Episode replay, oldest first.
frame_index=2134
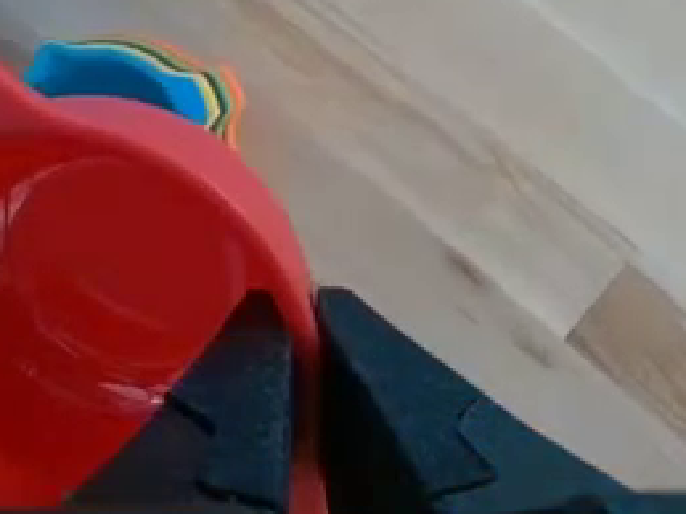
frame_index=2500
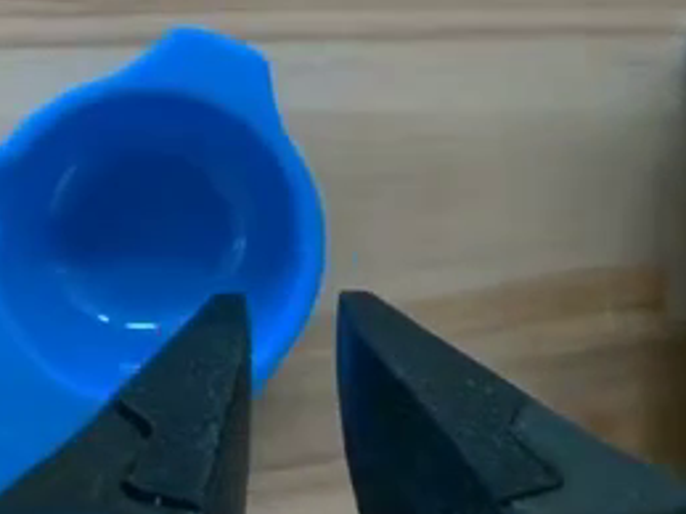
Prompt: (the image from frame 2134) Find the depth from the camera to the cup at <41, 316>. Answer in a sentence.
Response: From where the picture was taken, the cup at <41, 316> is about 12.6 centimetres away.

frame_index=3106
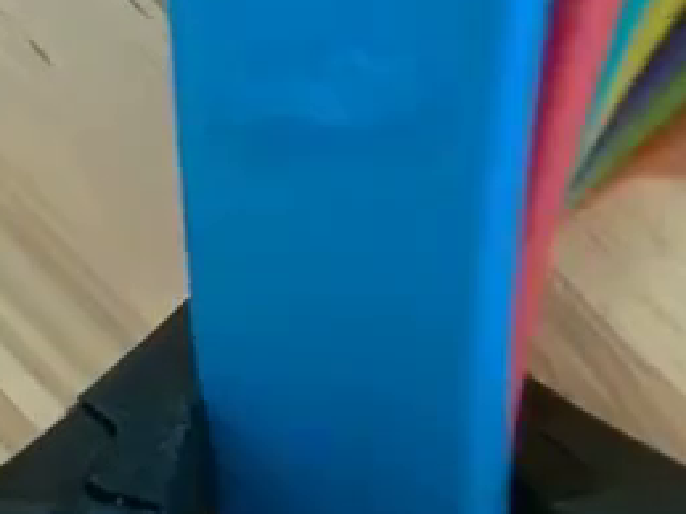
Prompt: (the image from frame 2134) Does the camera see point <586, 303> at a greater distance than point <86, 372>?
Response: Yes

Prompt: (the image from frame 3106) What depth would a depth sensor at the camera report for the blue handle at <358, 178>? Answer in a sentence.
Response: Measured from the camera, the blue handle at <358, 178> is 6.5 centimetres away.

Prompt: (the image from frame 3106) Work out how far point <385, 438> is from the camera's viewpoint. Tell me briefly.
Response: The camera is separated from point <385, 438> by 7.2 centimetres.

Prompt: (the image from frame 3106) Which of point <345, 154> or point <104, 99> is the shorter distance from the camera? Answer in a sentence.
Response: Comparing how far point <345, 154> and point <104, 99> are from the camera, the nearer is point <345, 154>.

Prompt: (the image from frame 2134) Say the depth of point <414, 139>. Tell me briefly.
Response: The z-distance from the camera to point <414, 139> is 34.0 centimetres.

